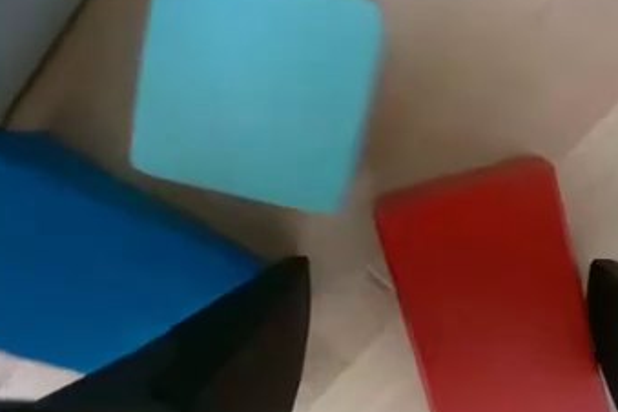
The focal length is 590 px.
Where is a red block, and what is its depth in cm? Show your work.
Location: (494, 327)
Endpoints: (416, 359), (588, 318)
Apparent size = √((588 − 416)² + (359 − 318)²) = 177 px
Real size ≈ 3.1 cm
Depth = focal length × real size / apparent size = 590 × 3.1 / 177 = 10.3 cm
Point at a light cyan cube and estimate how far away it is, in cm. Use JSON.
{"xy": [257, 77], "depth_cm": 7.7}
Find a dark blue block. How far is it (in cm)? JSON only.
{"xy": [30, 252], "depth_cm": 9.3}
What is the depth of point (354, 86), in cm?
7.8
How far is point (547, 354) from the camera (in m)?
0.10
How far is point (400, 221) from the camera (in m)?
0.10
